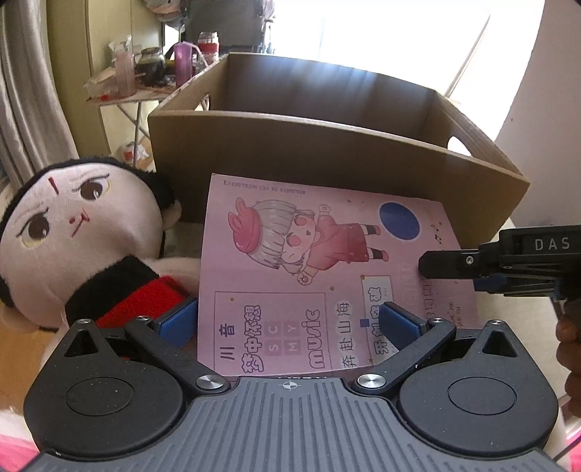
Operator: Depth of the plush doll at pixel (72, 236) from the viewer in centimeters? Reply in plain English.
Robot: Roughly 12.7 cm from the viewpoint.
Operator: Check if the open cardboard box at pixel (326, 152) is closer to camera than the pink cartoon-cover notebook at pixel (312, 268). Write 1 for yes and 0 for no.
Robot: 0
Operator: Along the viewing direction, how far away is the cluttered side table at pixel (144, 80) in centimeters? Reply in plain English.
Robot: It's about 75.2 cm away.
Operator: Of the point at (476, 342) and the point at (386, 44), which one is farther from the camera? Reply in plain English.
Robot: The point at (386, 44) is further away.
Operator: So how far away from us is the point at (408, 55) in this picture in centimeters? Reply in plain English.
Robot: The point at (408, 55) sits about 146.9 cm away.
